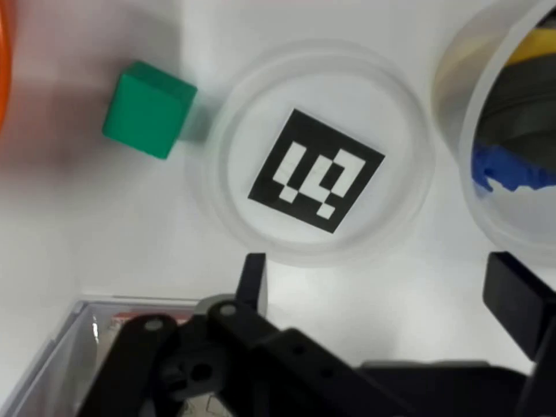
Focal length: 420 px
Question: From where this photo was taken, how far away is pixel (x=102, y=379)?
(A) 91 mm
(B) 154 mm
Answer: (A)

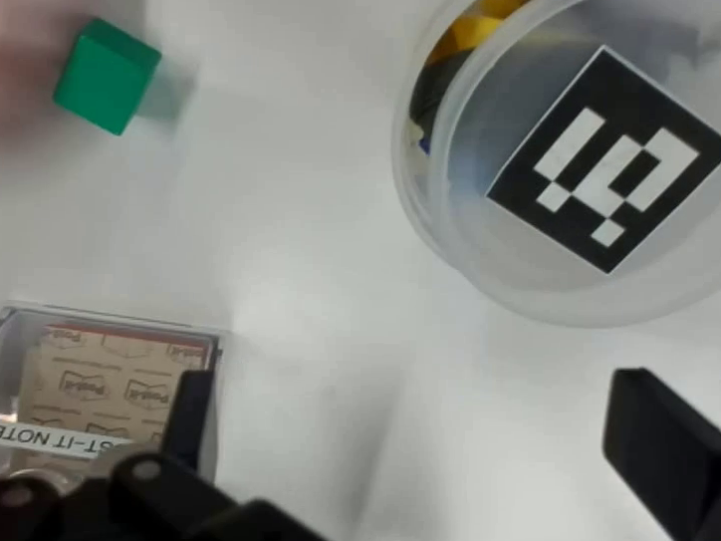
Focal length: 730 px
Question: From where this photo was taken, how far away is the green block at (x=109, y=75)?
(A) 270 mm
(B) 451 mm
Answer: (A)

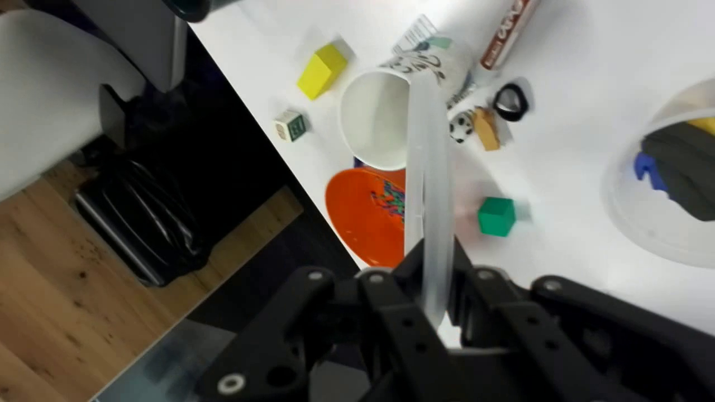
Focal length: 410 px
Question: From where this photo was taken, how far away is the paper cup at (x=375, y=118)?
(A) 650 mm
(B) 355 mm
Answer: (B)

